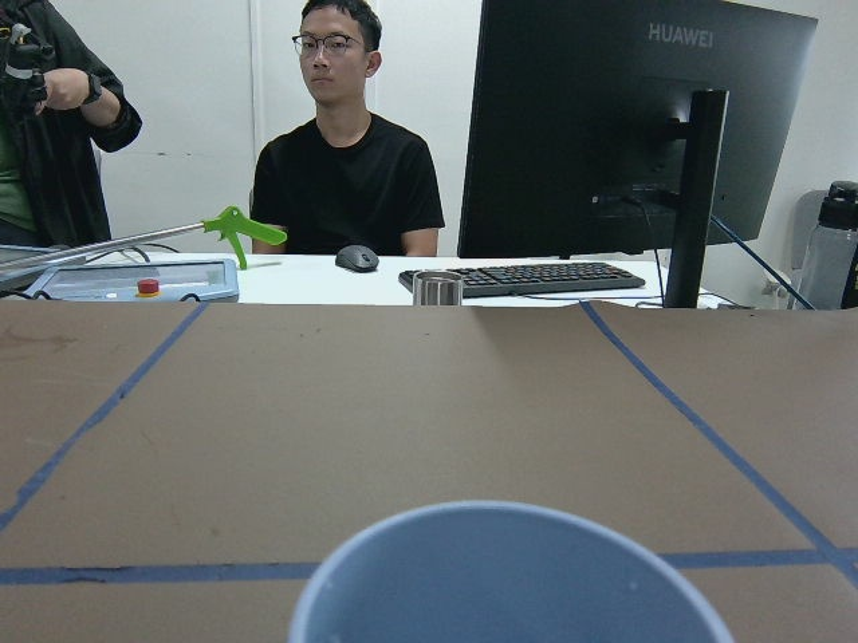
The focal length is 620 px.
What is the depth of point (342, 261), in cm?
122.5
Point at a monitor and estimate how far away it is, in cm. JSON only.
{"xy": [585, 83], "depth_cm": 70.5}
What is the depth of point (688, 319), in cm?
64.7
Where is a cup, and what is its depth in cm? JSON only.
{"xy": [433, 287], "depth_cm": 69.2}
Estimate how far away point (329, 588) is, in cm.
18.7
